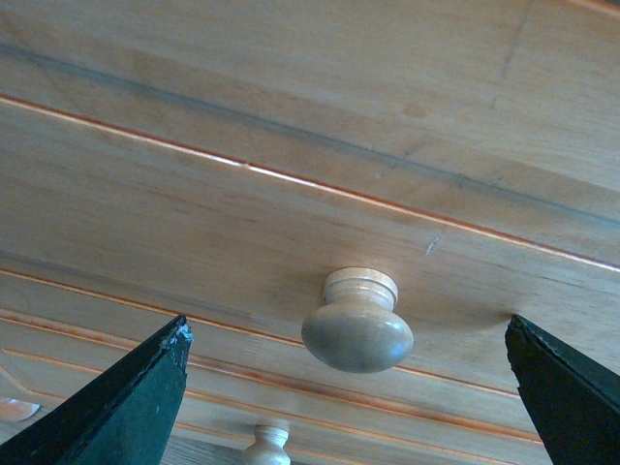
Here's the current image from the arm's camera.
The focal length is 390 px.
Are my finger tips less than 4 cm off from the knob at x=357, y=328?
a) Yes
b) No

a

